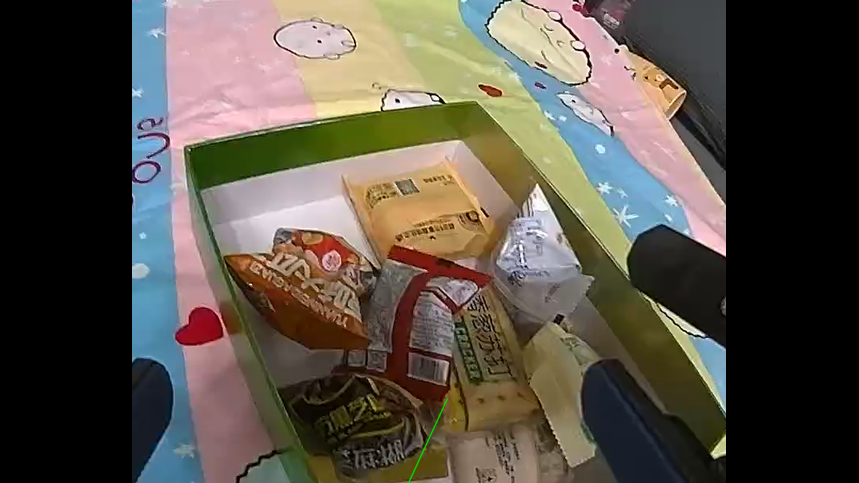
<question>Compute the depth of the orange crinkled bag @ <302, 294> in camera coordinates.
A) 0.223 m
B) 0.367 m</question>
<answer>A</answer>
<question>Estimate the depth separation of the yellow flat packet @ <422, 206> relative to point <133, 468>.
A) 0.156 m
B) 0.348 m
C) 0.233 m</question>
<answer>C</answer>
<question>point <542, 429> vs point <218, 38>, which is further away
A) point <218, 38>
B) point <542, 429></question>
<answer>A</answer>
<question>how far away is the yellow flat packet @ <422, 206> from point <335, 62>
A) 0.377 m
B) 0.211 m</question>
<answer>B</answer>
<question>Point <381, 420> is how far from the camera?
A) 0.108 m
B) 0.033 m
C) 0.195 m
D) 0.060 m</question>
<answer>C</answer>
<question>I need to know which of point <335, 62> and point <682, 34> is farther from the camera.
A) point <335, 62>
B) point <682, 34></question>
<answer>B</answer>
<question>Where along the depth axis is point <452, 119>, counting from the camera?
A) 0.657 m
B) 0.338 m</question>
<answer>B</answer>
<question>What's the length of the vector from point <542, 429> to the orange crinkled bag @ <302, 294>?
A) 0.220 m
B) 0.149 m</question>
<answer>B</answer>
